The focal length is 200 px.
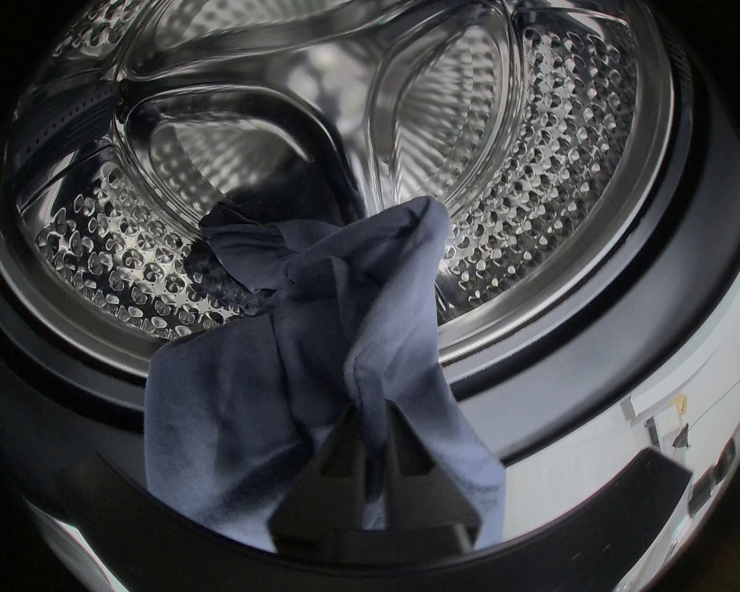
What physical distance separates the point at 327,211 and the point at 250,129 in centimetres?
13.5

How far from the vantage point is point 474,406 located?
0.108 meters

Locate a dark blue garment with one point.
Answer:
[331, 324]

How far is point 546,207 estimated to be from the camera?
0.175 metres

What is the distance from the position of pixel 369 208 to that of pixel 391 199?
0.035m

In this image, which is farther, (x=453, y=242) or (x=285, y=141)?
(x=453, y=242)

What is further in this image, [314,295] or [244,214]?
[244,214]

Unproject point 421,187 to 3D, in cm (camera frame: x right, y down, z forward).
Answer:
(7.6, -16.0, 26.9)

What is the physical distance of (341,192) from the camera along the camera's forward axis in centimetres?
22.9

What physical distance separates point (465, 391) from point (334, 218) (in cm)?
24.4

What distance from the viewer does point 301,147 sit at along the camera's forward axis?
0.591 ft

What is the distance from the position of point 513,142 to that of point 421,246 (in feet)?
0.953

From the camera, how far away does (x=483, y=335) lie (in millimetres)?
129

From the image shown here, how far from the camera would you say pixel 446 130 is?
20.5cm

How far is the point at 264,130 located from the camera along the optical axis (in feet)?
0.515

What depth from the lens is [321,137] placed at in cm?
16.9

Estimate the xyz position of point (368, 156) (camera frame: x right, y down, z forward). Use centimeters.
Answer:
(-0.2, -16.1, 20.4)

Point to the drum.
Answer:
(539, 153)

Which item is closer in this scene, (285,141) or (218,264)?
(285,141)
